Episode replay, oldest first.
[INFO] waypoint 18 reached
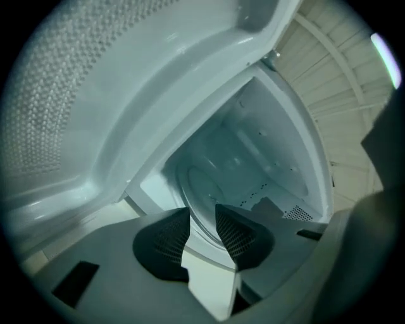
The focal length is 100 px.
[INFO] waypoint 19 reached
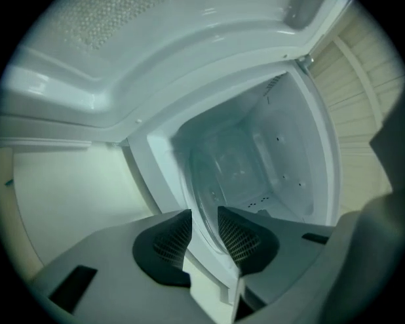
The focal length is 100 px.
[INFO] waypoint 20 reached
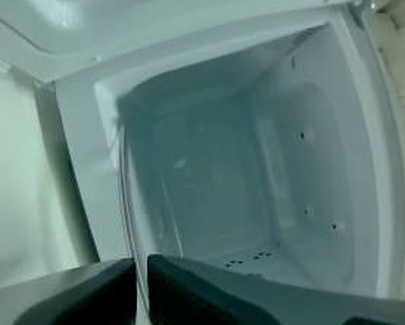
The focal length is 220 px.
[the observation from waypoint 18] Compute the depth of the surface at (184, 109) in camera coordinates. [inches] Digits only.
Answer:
2.5
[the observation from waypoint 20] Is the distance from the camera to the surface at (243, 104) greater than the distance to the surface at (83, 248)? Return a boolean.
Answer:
True
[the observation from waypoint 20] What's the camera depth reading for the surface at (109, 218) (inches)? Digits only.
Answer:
5.3
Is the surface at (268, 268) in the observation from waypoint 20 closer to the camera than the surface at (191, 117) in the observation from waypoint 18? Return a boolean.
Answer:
False
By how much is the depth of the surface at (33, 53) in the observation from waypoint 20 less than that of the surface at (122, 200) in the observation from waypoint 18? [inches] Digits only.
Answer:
0.8
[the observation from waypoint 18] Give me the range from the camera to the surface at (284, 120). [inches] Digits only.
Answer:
3.6
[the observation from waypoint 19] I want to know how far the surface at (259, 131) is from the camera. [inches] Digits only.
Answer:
9.4
